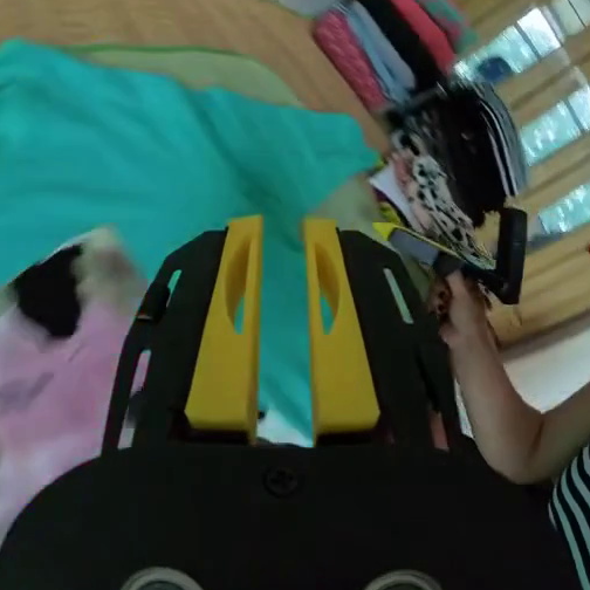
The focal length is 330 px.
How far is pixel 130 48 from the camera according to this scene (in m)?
0.30

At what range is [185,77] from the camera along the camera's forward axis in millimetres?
358

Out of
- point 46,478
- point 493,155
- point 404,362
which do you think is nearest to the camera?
point 404,362

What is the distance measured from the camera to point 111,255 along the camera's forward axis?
0.758ft

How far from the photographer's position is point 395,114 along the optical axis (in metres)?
0.95

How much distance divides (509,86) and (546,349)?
1419 millimetres

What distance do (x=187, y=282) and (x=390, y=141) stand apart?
1040 mm

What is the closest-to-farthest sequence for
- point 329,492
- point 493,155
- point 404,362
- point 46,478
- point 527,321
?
1. point 329,492
2. point 404,362
3. point 46,478
4. point 493,155
5. point 527,321

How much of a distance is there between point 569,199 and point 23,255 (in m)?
1.81

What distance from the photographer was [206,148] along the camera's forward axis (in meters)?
0.33

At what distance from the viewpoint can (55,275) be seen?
0.20m

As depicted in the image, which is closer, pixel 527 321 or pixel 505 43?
pixel 505 43

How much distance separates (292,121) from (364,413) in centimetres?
51.8

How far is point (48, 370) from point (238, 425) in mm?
184

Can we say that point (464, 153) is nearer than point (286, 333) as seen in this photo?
No

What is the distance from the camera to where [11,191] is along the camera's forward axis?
0.584 feet

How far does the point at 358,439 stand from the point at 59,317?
21.1 centimetres

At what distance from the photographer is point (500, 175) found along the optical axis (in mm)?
880

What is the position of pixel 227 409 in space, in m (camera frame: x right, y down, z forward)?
(-0.014, 0.025, 0.068)

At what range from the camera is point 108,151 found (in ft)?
0.81

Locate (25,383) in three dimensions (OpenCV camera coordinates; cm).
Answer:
(-16.6, 6.3, 16.2)

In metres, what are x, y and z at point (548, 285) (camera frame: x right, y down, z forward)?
(1.315, 0.006, 1.431)
